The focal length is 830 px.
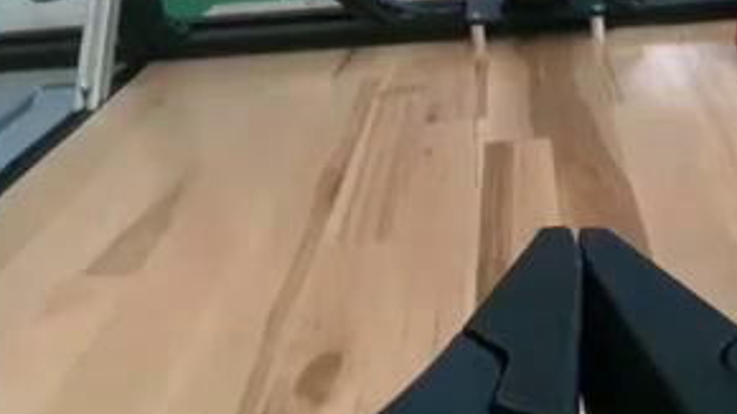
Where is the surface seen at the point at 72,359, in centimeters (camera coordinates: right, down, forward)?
(-13.1, 6.7, 41.0)

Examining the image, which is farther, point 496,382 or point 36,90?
point 36,90

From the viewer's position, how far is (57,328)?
1.420 feet

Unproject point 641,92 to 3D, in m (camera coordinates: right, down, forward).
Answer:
(0.200, -0.083, 0.579)

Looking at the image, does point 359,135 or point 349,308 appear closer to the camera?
point 349,308

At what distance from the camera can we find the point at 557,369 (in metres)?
0.068

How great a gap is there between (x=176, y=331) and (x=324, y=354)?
0.257 feet

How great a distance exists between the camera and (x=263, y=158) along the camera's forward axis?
57.4cm

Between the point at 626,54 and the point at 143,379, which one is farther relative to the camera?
the point at 626,54

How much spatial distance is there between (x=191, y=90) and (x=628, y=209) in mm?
406

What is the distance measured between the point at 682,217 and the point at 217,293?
24.5 cm

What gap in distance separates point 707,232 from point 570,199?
0.267ft

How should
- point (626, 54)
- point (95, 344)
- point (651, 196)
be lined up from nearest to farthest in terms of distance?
point (95, 344) < point (651, 196) < point (626, 54)

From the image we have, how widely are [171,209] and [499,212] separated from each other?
199mm

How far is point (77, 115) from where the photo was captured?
2.265 ft

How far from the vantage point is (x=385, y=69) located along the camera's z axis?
0.695 meters

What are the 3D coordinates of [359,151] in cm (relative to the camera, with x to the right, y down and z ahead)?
(-0.4, -3.8, 56.0)

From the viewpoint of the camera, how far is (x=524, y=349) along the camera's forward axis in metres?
0.072

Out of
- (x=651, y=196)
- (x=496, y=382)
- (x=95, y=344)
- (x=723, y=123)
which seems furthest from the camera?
(x=723, y=123)

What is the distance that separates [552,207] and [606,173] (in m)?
0.048

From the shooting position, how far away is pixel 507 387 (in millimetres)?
65

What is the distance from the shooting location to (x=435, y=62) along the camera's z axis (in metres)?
0.691

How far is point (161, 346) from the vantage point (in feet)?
1.332
